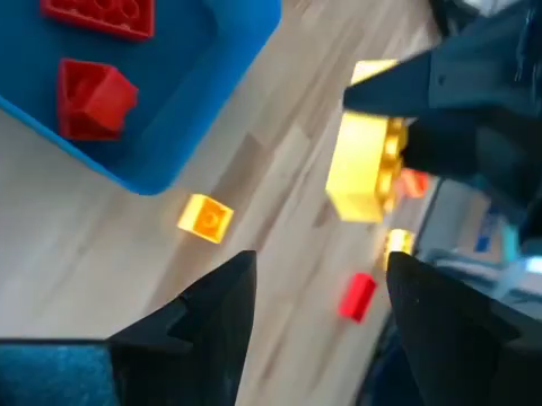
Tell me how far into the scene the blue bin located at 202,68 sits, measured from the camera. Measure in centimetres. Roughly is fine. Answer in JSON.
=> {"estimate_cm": 32}
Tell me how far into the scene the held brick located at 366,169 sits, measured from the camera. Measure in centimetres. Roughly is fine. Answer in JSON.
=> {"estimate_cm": 15}
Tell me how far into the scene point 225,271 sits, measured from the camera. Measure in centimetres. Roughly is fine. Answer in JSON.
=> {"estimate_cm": 9}
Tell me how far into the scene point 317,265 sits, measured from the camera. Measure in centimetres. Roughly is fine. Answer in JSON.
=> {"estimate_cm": 46}
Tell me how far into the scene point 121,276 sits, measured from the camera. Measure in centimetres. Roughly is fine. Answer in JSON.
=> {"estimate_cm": 30}
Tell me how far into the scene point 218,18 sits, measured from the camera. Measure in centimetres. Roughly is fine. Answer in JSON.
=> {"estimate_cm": 32}
